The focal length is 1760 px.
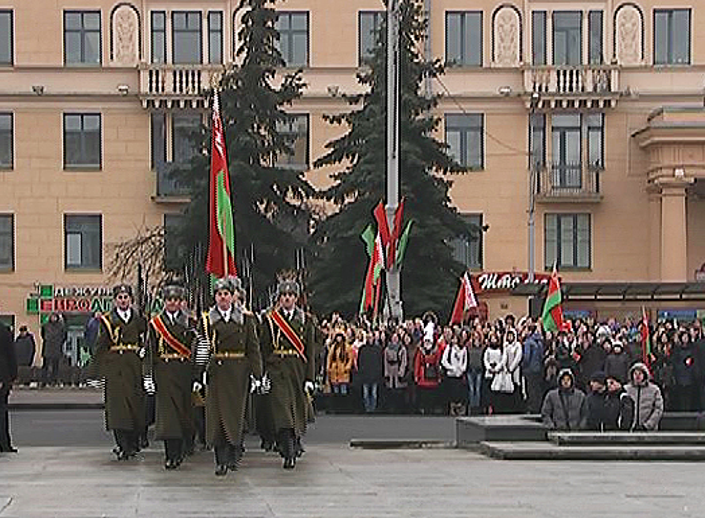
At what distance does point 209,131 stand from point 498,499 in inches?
1068

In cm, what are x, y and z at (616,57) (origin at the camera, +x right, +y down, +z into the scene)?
(814, -622, 5461)

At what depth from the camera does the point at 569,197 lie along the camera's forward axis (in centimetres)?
5428

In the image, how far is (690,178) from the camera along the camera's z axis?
174 feet

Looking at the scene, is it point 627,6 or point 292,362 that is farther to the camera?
point 627,6

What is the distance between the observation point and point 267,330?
17.7 metres

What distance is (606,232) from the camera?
180ft

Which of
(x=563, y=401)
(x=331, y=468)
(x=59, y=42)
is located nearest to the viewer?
(x=331, y=468)

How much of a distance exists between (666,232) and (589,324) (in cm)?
2170

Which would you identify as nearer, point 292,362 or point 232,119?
point 292,362

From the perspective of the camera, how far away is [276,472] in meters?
17.0

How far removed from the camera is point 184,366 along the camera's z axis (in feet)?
57.3

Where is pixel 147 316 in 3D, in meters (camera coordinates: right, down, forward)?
(-2.30, 0.65, 19.68)

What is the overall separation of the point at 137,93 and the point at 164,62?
1.26 m

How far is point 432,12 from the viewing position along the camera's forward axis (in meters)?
54.1

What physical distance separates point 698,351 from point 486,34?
26.8m

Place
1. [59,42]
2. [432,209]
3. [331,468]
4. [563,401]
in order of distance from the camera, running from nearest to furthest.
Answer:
[331,468] < [563,401] < [432,209] < [59,42]

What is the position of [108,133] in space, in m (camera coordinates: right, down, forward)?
(-7.48, -3.83, 53.95)

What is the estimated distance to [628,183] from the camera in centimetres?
5470

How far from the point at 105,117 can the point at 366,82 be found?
14.4 m

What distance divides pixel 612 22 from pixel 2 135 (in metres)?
19.1

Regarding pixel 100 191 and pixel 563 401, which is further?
pixel 100 191

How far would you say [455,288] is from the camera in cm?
3967
